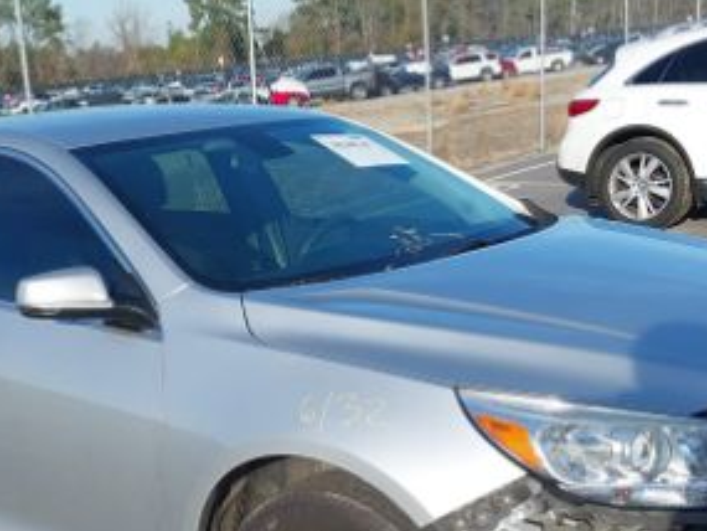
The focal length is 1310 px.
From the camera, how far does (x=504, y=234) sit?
435 cm

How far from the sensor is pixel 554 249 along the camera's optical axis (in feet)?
13.5

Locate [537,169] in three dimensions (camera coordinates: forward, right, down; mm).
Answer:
(16589, 2248, -1160)

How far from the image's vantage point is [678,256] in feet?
13.3

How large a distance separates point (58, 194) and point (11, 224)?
22 cm

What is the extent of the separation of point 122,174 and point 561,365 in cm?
157

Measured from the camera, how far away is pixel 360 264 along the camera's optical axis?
3.88 m

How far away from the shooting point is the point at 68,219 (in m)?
3.88

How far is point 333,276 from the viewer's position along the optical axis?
375 centimetres

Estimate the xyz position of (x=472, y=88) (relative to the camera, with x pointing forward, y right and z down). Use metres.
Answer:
(45.04, 3.93, -5.88)

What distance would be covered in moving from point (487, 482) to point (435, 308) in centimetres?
64

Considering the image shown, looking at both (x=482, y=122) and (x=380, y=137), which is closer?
(x=380, y=137)

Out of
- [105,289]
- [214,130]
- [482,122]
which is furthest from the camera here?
[482,122]

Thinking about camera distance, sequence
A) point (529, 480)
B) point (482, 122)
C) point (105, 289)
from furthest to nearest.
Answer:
point (482, 122) > point (105, 289) > point (529, 480)

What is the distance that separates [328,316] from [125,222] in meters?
0.75

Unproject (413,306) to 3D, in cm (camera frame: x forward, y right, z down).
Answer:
(343, 15, 11)

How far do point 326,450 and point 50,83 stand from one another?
10.2 metres

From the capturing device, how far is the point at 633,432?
292 cm

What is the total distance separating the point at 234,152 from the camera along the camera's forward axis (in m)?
4.30

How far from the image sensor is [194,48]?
14.0 m

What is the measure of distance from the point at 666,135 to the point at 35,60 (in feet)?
18.8

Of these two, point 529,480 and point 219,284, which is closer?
point 529,480

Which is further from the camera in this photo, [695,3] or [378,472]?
[695,3]
